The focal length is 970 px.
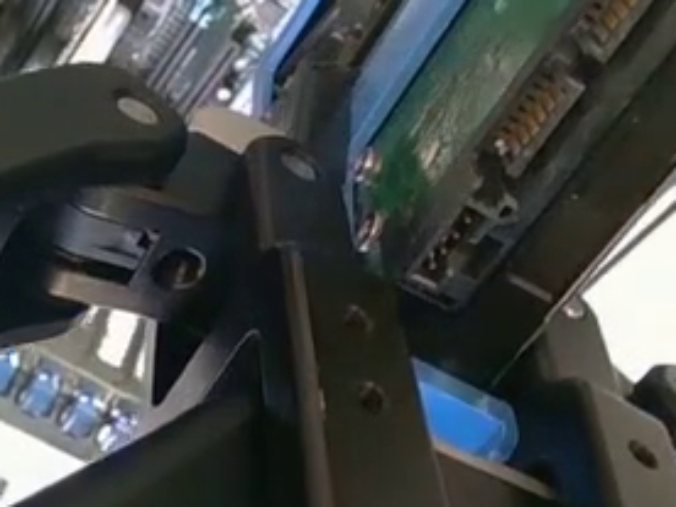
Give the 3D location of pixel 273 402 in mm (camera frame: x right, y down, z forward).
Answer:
(-6, 13, 85)

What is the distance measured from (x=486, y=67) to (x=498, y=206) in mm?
17

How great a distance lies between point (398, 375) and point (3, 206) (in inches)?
1.58

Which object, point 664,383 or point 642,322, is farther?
point 642,322

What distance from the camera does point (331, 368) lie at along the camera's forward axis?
0.085 metres

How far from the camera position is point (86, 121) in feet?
0.333

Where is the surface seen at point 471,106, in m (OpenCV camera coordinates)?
(0.016, -0.017, 0.113)

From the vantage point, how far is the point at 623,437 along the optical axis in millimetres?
98

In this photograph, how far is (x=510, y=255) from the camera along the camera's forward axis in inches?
4.42

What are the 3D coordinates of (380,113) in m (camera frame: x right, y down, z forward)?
(0.006, -0.019, 0.133)

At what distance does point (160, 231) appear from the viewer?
0.108 metres

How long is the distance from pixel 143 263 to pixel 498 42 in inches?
1.89

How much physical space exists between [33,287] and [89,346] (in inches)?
14.54

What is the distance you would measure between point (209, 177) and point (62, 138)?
0.022 metres

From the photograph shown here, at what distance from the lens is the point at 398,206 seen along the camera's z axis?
12.1 centimetres

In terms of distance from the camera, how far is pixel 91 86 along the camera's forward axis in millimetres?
107

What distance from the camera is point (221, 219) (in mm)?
111

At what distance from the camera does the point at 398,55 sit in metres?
0.136

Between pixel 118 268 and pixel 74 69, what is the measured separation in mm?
23
